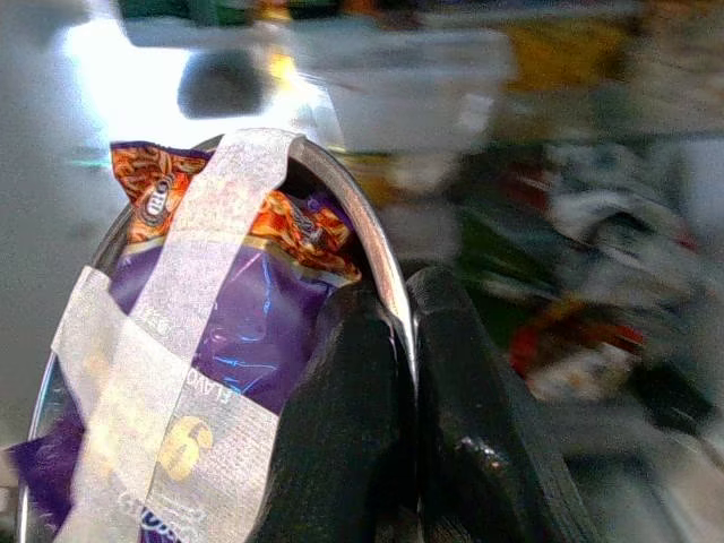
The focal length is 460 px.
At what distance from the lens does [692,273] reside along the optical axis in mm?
379

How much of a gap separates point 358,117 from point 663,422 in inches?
13.88

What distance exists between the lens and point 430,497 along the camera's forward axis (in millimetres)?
65

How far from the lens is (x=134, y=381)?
126mm

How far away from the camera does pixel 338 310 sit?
9.3 cm

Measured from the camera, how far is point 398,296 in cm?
8.9

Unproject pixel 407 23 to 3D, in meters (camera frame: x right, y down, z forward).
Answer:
(0.038, -0.204, 0.387)

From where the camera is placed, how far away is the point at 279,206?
0.368 ft

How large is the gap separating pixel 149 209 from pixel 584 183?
385 millimetres

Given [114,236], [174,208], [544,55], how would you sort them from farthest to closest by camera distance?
1. [544,55]
2. [114,236]
3. [174,208]

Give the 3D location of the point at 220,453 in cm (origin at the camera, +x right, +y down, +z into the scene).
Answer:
(-3.3, 4.3, 10.5)

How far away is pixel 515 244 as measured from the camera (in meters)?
0.452

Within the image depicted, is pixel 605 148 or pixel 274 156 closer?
pixel 274 156

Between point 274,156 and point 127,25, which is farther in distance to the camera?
point 127,25

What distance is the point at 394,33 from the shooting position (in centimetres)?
38.4

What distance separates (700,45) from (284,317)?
332 mm

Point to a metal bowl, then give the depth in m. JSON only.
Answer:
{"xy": [385, 283], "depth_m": 0.093}
